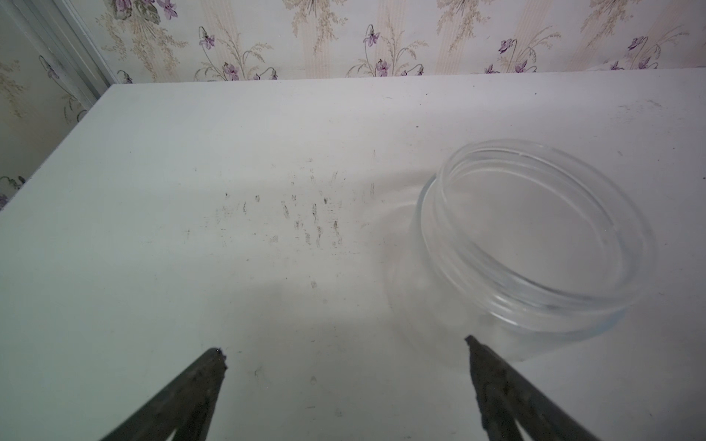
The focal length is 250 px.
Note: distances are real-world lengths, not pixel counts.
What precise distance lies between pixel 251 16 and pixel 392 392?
43.2cm

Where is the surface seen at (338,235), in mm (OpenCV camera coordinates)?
(-13, 12, 212)

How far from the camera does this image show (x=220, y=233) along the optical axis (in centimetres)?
21.0

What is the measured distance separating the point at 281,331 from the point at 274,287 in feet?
0.10

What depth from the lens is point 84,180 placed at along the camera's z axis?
24.1 centimetres

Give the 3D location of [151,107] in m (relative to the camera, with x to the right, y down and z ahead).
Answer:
(-0.260, -0.137, 0.316)

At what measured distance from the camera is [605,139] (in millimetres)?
298

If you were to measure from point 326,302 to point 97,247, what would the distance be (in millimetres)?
194

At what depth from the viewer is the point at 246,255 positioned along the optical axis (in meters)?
0.20

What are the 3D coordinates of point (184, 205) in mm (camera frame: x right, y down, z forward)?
(-155, -13, 227)

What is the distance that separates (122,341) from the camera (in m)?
0.16

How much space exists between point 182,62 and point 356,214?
361 mm

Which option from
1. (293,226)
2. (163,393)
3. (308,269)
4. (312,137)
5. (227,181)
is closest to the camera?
(163,393)

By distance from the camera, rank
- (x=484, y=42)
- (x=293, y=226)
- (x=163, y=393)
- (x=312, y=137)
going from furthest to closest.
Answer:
(x=484, y=42) > (x=312, y=137) > (x=293, y=226) > (x=163, y=393)

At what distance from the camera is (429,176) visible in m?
0.26

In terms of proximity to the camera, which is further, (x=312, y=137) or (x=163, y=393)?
(x=312, y=137)

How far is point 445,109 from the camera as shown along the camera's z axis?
0.33 meters

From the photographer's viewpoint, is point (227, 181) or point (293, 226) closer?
point (293, 226)

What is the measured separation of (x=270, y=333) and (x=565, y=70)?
593 millimetres

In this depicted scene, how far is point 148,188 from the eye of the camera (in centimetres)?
23.7

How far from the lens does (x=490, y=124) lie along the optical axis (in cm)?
31.1

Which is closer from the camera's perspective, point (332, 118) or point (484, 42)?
point (332, 118)

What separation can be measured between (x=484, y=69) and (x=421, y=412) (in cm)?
47.5
